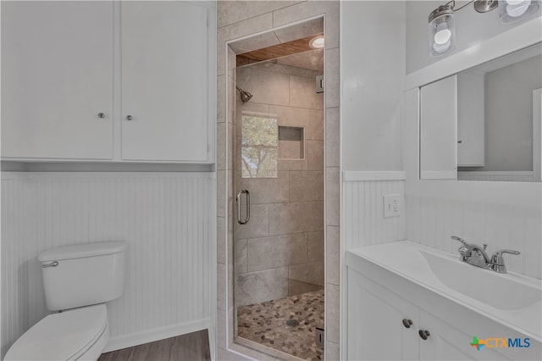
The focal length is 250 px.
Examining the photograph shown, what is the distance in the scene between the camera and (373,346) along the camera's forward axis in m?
1.15

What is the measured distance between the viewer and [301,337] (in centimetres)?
175

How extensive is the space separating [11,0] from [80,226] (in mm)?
1305

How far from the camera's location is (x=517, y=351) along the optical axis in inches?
24.9

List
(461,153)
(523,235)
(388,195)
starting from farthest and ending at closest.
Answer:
(388,195) → (461,153) → (523,235)

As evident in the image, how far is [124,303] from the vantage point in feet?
5.79

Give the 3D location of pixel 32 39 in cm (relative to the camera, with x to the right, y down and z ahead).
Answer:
(-129, -76, 133)

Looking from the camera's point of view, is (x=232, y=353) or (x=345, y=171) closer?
(x=345, y=171)

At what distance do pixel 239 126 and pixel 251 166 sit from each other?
0.32 metres

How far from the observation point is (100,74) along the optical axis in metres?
1.45

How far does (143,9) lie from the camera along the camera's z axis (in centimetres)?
153

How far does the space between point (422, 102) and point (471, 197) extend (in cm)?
57

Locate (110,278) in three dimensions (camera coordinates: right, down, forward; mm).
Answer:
(-1022, 623, 1575)

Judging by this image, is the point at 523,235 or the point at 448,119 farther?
the point at 448,119

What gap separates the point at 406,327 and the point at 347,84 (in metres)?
1.14

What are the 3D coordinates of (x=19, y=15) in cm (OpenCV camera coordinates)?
(-133, -87, 131)

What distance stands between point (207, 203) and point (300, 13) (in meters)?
1.42

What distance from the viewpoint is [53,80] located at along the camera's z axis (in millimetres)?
1375

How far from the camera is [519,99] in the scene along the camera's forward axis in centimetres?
98

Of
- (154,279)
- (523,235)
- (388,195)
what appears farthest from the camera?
(154,279)

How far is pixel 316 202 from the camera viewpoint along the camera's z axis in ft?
6.39

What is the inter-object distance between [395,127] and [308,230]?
3.39 ft

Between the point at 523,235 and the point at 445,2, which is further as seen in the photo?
the point at 445,2
